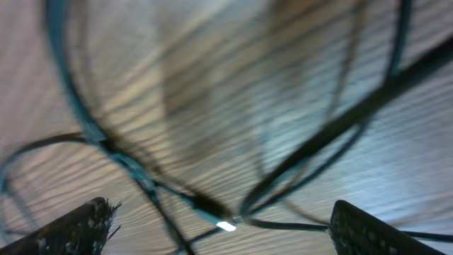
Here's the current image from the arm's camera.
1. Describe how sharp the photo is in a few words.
Blurry and low resolution
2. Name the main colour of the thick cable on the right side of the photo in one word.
Black
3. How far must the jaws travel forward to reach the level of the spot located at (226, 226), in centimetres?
7.4 centimetres
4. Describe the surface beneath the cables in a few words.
A wood-grained surface
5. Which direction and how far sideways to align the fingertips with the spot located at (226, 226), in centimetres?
right by 0.1 centimetres
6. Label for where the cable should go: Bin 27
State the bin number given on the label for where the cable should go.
The cable should go in bin 27.
